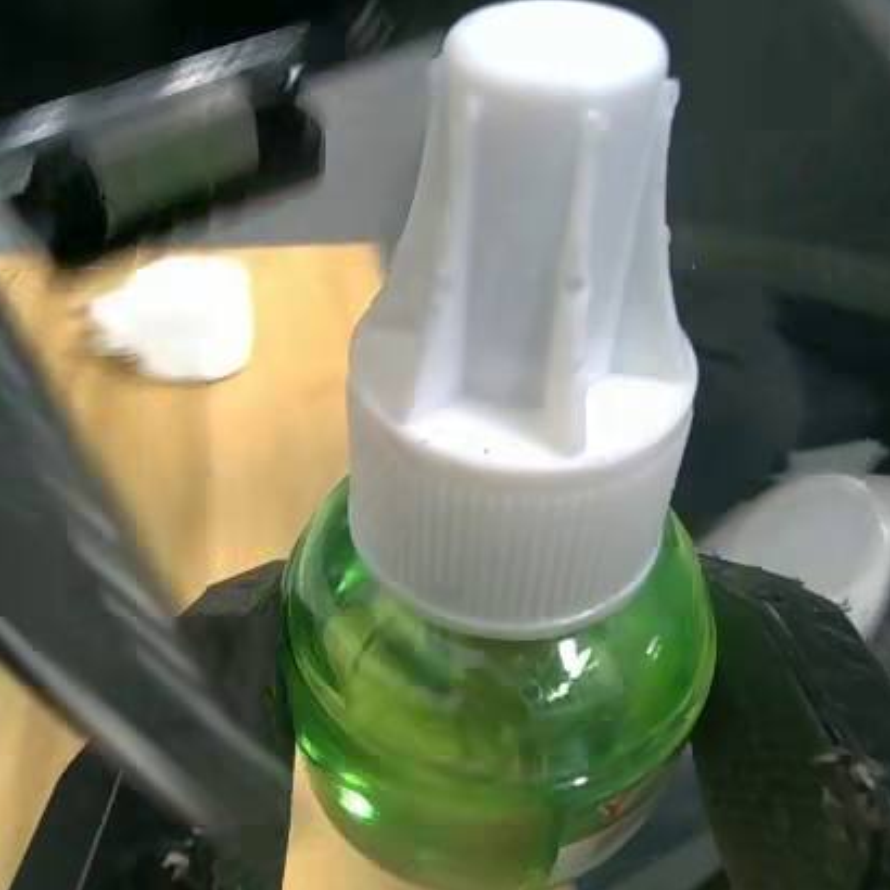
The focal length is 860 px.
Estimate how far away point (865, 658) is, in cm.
6.8
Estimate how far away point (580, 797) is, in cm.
6.9
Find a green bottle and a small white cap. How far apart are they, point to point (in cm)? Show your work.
Green bottle: at (498, 621), depth ≈ 6.2 cm
Small white cap: at (524, 376), depth ≈ 5.6 cm
Difference in the image plane ≈ 1.7 cm
Depth difference = 6.2 − 5.6 = 0.6 cm
Distance = √(difference in the image plane² + depth difference²) = √(1.7² + 0.6²) = 1.8 cm
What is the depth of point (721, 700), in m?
0.08
